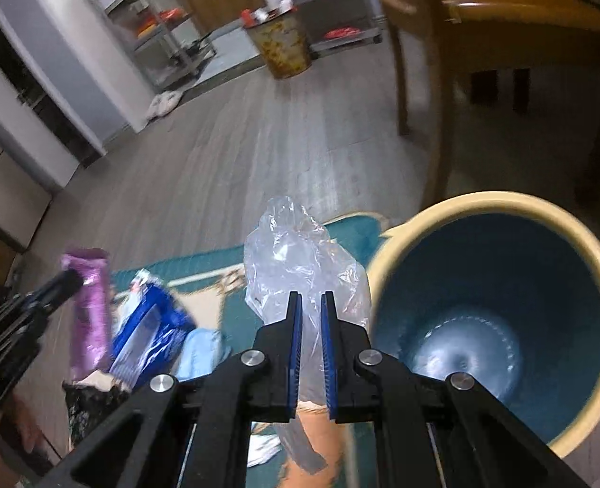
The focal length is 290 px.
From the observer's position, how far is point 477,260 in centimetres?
29.4

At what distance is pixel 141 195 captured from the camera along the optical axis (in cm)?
107.9

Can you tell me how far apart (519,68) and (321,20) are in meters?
1.198

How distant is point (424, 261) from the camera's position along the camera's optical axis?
281mm

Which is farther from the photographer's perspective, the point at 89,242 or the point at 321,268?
the point at 89,242

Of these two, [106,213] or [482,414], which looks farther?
[106,213]

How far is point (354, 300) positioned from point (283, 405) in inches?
3.15

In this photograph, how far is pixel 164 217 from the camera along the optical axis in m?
0.911

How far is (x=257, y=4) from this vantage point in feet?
7.425

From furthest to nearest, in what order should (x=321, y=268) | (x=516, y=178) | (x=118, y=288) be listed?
(x=516, y=178)
(x=118, y=288)
(x=321, y=268)

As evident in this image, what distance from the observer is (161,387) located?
0.064 meters

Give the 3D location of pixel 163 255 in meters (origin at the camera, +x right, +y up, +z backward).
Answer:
(-0.408, -0.037, -0.805)

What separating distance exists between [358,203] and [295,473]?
0.540 meters

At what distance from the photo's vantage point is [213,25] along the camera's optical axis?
7.956ft

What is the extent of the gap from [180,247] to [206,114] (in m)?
0.788

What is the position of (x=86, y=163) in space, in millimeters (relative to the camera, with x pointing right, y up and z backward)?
(-1834, 663, -1932)

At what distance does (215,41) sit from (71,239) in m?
2.485

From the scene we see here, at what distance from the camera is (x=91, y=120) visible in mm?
1491

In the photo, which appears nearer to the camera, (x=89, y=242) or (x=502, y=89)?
(x=502, y=89)

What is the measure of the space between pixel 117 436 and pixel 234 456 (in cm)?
3.0

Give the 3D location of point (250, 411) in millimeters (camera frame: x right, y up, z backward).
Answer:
(-13, -43, -65)

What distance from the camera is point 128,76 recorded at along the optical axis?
1.479 meters

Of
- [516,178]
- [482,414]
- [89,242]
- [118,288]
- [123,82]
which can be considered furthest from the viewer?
[123,82]
